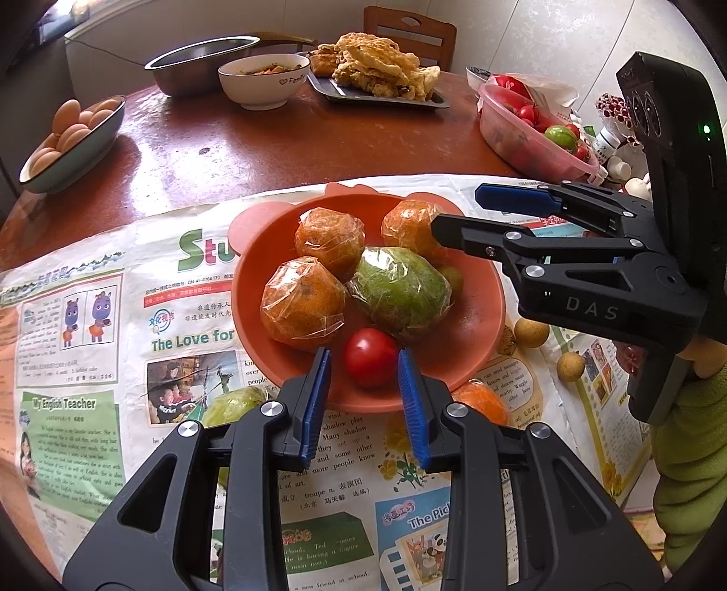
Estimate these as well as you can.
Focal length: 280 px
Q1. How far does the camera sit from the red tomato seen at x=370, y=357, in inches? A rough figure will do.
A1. 5 inches.

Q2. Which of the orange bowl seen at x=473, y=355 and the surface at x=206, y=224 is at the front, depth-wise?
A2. The orange bowl seen at x=473, y=355.

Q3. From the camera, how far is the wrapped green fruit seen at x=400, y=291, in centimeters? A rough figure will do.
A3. 13 centimeters.

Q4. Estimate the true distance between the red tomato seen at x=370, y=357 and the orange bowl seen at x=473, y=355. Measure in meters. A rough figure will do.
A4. 0.06 meters.

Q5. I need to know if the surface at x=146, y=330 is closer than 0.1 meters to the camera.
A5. Nope.

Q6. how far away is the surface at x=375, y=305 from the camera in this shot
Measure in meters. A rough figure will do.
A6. 0.14 meters.

